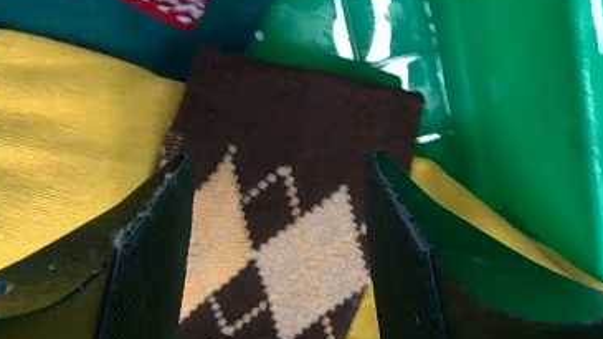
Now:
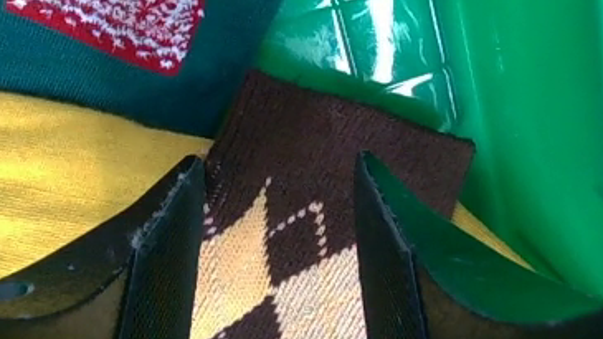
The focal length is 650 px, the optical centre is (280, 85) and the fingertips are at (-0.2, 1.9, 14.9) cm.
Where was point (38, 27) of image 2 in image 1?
out of view
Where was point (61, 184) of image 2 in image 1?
[82, 121]
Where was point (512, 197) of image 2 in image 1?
[496, 166]
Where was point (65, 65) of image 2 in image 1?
[94, 14]
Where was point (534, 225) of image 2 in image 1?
[515, 189]
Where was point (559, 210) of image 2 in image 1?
[537, 175]
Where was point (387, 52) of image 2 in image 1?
[384, 28]
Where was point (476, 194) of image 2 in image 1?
[462, 164]
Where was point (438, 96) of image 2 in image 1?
[429, 74]
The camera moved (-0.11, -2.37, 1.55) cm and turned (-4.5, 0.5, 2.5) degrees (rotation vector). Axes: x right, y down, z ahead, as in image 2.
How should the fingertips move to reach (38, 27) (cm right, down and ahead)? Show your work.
Match in image 1: out of view, so can't triangulate
Depth by eye ≈ 13.9 cm
Right of the camera = (x − centre x) × depth ÷ focal length = (38 − 280) × 13.9 ÷ 650 = -5.2 cm
Down from the camera = (y − centre y) × depth ÷ focal length = (27 − 85) × 13.9 ÷ 650 = -1.2 cm
Offset = (right, down, depth) − fingertips = (-5.2, -1.2, 13.9) − (-0.2, 1.9, 14.9) = (-5.0, -3.1, -1.0) cm
Between the fingers? no
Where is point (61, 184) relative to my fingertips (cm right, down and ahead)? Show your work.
Match in image 1: (82, 121)
Lens distortion: small
Without the rotation = (82, 121) rotated by (4.5, -0.5, -2.5) degrees = (77, 79)
Shift in y = 79 − 184 = -105 px
Pixels from centre = 79 − 85 = -6 px
Depth = (focal length × move down − pixels from centre × move ahead) ÷ shift = (650 × (-2.37) − (-6) × 1.55) ÷ (-105) = (-1540.5 − (-9.3)) ÷ (-105) = -1531.2 ÷ (-105) = 14.6 cm
Right of the camera = (x − centre x) × depth ÷ focal length = (61 − 280) × 14.6 ÷ 650 = -4.9 cm
Down from the camera = (y − centre y) × depth ÷ focal length = (184 − 85) × 14.6 ÷ 650 = 2.2 cm
Offset = (right, down, depth) − fingertips = (-4.9, 2.2, 14.6) − (-0.2, 1.9, 14.9) = (-4.7, 0.3, -0.3) cm
Between the fingers? maybe
